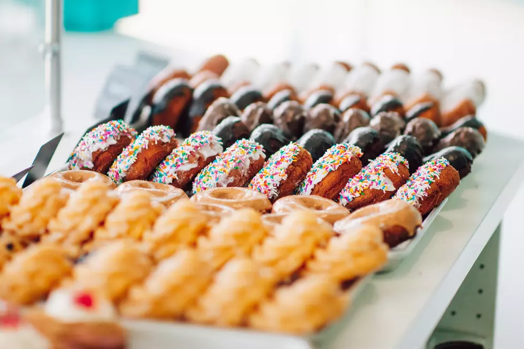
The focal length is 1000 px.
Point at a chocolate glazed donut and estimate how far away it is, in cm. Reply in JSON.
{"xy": [201, 104], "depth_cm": 136.4}
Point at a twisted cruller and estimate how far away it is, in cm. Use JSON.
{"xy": [169, 288], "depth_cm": 85.3}
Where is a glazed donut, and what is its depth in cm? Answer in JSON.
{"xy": [385, 220], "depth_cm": 101.3}
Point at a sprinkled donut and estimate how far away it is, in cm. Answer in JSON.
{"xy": [231, 167], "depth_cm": 113.5}
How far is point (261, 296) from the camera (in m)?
0.860
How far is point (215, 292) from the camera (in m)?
0.856
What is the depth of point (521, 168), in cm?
136.1
